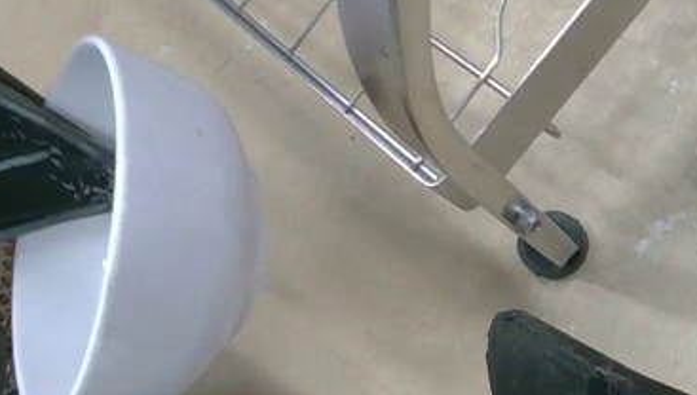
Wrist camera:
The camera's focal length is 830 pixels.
I need to know: is pixel (416, 316) nearer the camera than pixel (215, 291) is? Yes or no?
Answer: No.
Say the depth of pixel (226, 71).
Answer: 0.403 m.
What's the z-distance of pixel (479, 56) from the camera?
Answer: 0.339 m.
Need to know the nearer one: pixel (604, 164) or pixel (84, 92).
Answer: Pixel (84, 92).
Range to pixel (591, 202)?
Answer: 0.302 m.
